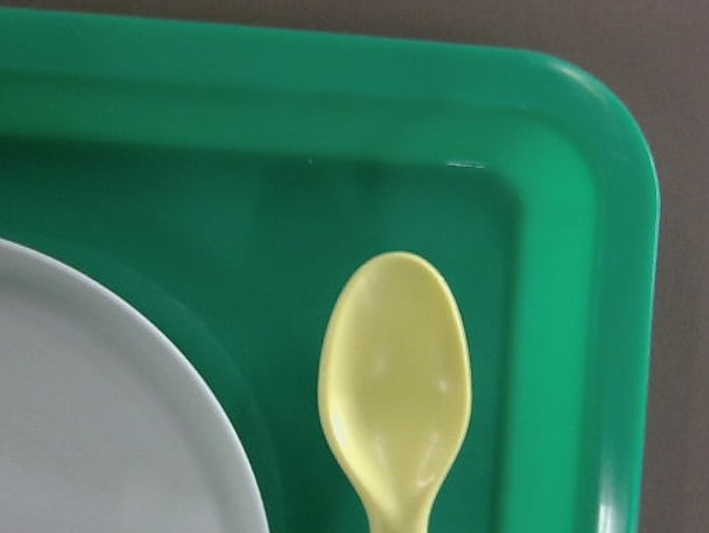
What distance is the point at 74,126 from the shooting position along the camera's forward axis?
177mm

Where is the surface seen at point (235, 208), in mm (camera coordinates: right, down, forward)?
(-33, -16, 185)

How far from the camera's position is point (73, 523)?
0.570 ft

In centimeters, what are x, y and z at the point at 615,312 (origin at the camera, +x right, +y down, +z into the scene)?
(6.6, 1.2, 16.8)

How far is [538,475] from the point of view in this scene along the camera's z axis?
7.19 inches

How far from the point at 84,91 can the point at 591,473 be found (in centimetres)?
15.9

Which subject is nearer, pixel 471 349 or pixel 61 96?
pixel 61 96

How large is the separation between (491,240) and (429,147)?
1.26 inches

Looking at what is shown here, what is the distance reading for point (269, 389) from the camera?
18.5cm

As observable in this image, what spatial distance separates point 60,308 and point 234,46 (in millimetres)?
80

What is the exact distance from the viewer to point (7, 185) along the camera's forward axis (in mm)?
181

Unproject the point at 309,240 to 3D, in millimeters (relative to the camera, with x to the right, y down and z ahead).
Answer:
(-13, -7, 186)

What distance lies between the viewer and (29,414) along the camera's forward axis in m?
0.173

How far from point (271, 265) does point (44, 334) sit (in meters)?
0.062

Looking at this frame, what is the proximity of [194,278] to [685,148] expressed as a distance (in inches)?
5.88

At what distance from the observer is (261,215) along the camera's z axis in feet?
0.607

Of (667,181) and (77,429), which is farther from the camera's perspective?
(667,181)

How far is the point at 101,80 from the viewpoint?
0.504 ft

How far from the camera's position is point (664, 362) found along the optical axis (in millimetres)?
199

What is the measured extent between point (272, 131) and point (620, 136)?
8.9cm

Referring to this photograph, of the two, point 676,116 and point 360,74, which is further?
point 676,116
